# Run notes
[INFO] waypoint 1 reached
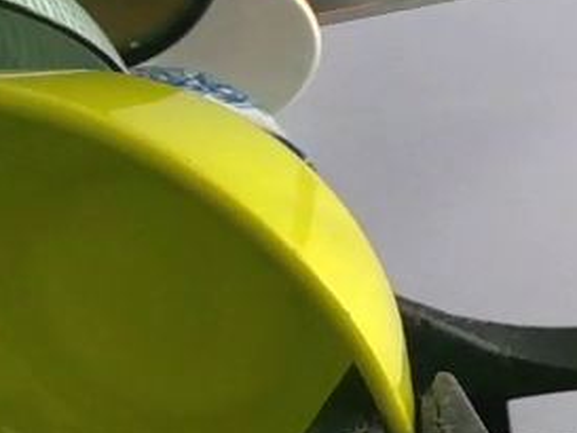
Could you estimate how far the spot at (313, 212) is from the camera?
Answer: Around 12 cm
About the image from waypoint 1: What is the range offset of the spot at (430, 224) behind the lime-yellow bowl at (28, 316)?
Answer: Around 65 cm
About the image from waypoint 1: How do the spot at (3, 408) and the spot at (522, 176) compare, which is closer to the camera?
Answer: The spot at (3, 408)
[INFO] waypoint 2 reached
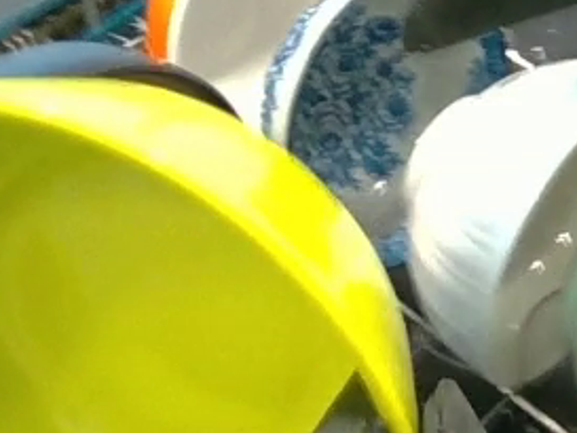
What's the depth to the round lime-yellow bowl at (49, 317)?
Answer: Around 18 cm
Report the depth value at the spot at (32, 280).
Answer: Around 18 cm
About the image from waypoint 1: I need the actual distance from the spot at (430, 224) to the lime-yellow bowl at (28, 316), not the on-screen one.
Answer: Around 67 cm
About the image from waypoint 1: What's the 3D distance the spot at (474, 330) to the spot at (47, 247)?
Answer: Around 17 cm
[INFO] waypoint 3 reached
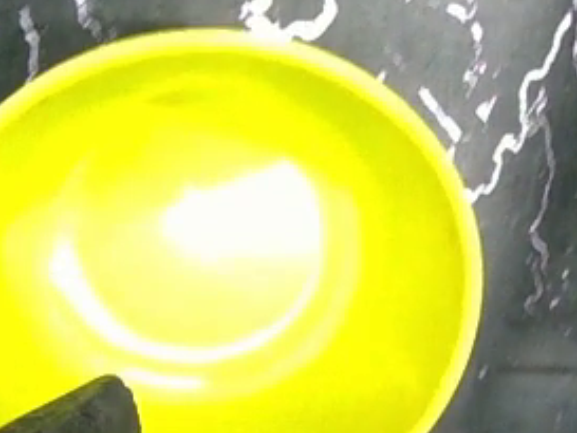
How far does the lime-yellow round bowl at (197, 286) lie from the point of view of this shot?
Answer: Around 23 cm
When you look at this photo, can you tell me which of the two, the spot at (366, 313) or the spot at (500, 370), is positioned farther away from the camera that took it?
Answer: The spot at (500, 370)
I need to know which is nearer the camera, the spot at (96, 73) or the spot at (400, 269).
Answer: The spot at (96, 73)
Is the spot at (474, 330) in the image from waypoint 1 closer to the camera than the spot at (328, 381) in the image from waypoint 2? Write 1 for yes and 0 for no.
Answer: 0
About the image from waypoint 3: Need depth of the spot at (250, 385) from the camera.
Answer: Around 24 cm
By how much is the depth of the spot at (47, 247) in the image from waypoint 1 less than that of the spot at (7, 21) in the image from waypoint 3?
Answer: 4 cm
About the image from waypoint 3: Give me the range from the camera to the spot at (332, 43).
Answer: Around 23 cm
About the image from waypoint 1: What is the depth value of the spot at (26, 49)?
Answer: Around 21 cm
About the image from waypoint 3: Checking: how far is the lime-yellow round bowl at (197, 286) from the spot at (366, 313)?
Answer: Around 4 cm
